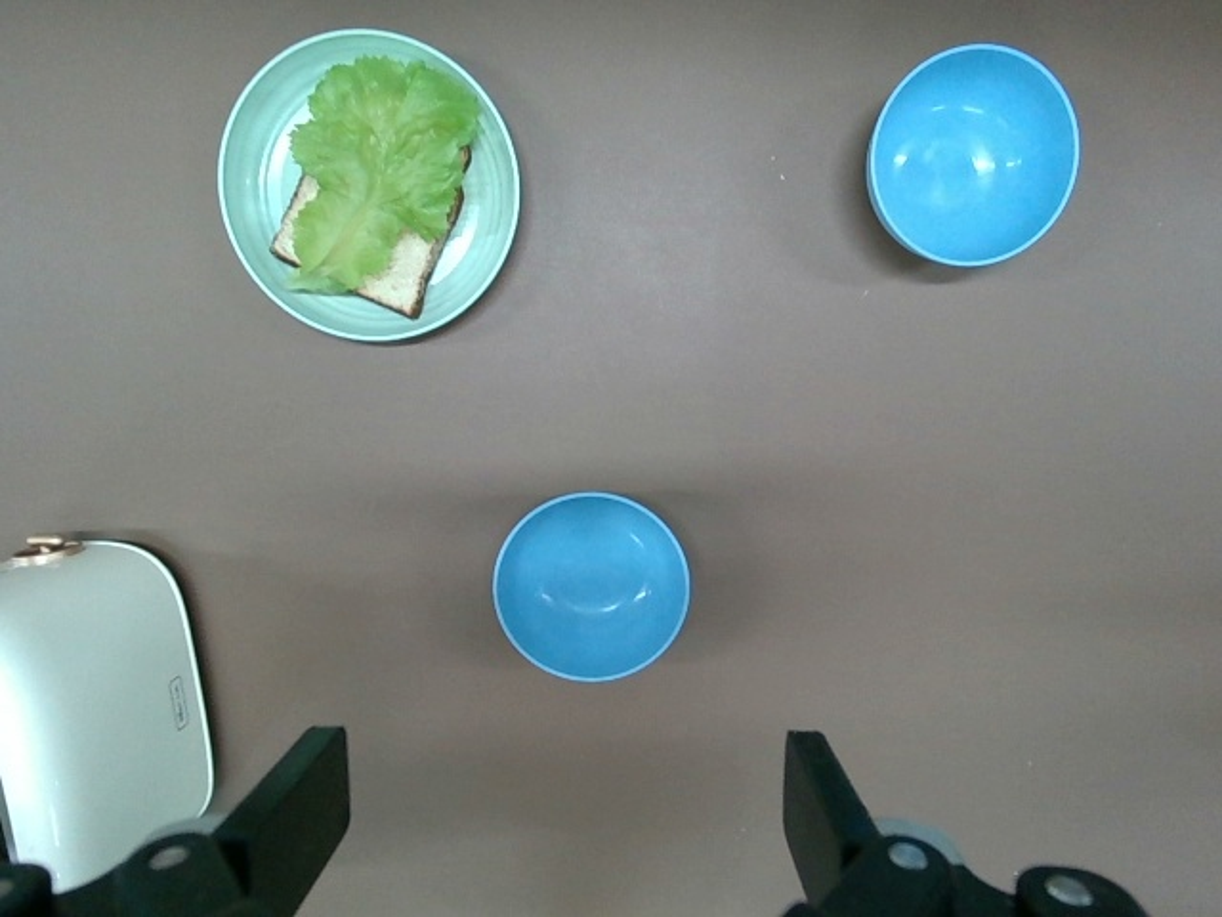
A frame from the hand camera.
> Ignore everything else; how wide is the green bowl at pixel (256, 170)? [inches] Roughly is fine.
Maybe 8 in.
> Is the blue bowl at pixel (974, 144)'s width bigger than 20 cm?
nope
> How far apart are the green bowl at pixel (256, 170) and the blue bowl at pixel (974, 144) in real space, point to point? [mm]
Best guess: 492 mm.
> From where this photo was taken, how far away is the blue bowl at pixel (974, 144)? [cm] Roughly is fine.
The camera is 51 cm from the blue bowl at pixel (974, 144).
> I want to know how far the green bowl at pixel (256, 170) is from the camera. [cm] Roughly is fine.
The depth is 50 cm.
